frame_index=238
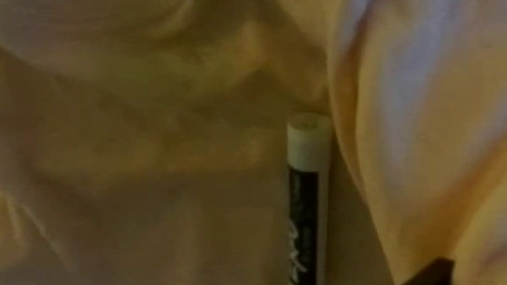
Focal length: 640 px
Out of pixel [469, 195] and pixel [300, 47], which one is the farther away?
Pixel [300, 47]
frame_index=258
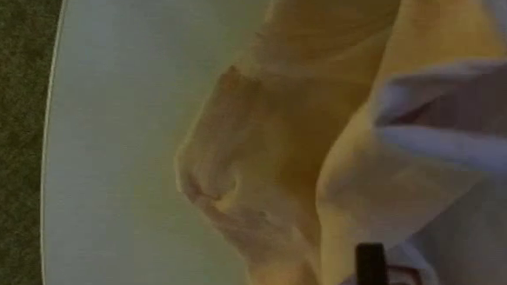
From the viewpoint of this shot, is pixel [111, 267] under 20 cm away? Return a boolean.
False
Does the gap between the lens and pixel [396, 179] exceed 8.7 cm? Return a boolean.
True
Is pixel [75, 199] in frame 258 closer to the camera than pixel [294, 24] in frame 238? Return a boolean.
False
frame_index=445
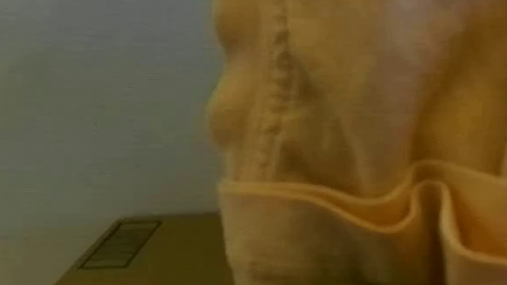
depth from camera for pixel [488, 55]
10.9 cm
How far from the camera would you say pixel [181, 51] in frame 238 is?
27.3 cm
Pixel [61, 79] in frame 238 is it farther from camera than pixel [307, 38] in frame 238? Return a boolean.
True
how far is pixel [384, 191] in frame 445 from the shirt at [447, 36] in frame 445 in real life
2.9 cm
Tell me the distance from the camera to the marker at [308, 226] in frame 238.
27.5 cm
